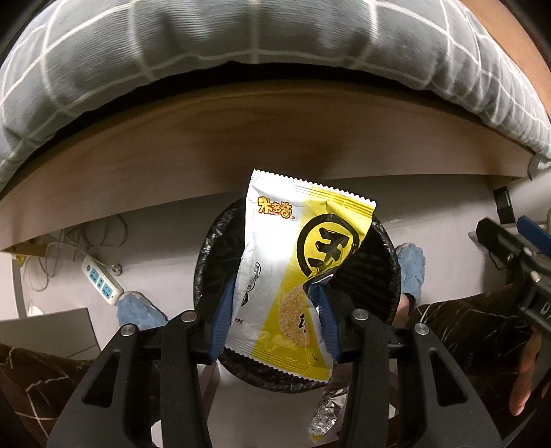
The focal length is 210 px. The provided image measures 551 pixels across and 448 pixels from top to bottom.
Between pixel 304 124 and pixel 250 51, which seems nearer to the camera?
pixel 250 51

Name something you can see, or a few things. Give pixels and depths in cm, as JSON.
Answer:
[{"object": "power strip", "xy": [102, 278], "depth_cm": 44.6}, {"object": "black-lined trash bin", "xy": [385, 276], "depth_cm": 28.5}]

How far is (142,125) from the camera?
10.8 cm

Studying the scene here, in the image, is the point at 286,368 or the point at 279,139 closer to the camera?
the point at 286,368

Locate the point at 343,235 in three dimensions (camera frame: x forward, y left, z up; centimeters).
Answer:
(10.0, -3.5, -0.4)

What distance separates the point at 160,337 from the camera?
68 mm

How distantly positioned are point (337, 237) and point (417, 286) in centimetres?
52.0

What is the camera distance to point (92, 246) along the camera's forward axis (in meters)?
0.473

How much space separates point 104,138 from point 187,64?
0.091 meters

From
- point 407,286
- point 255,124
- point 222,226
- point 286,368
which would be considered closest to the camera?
point 286,368

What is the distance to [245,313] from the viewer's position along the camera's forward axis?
0.103m

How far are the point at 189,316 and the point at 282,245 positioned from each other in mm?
57

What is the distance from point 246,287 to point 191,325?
0.133 feet

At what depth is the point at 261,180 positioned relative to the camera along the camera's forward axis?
0.115m

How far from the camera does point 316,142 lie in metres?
0.182

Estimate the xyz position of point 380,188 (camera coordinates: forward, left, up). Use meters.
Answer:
(0.566, -0.318, 0.114)

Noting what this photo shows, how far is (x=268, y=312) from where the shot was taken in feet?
0.334

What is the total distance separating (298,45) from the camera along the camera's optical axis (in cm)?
6.4
